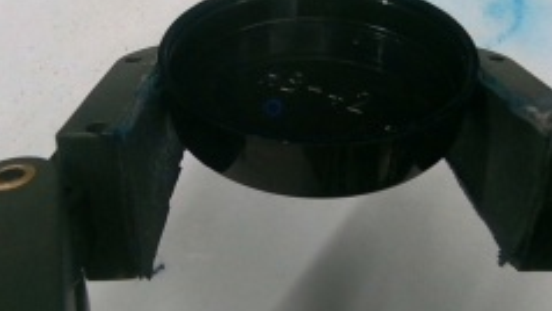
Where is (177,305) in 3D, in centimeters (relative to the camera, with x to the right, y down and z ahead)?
(-2.7, 4.0, 14.1)

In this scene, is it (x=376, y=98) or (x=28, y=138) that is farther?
(x=28, y=138)

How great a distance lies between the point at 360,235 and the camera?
14.0 centimetres

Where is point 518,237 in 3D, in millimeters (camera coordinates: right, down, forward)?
(34, 11, 70)

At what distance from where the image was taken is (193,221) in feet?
0.50

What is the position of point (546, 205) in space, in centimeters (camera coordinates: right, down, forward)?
(3.4, 0.6, 6.4)

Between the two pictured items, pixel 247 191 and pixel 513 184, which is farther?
pixel 247 191

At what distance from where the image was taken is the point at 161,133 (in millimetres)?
83

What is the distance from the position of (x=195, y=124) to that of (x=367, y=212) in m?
0.08

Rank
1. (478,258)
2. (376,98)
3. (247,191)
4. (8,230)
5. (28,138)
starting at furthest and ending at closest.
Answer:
(28,138) > (247,191) > (478,258) > (376,98) > (8,230)

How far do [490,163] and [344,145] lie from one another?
1.05 inches

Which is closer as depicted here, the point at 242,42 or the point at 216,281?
the point at 242,42

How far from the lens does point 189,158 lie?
16.1cm

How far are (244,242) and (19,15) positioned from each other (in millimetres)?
141

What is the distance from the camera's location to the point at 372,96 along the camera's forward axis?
0.299 ft

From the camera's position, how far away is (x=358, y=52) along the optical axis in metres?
0.10

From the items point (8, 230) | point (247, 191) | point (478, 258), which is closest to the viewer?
point (8, 230)

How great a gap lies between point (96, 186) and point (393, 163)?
41 mm

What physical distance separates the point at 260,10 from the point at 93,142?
0.04 m

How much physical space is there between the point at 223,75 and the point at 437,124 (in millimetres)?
41

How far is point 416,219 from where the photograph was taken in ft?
0.46

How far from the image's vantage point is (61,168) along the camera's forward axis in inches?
2.69

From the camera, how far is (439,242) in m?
0.14
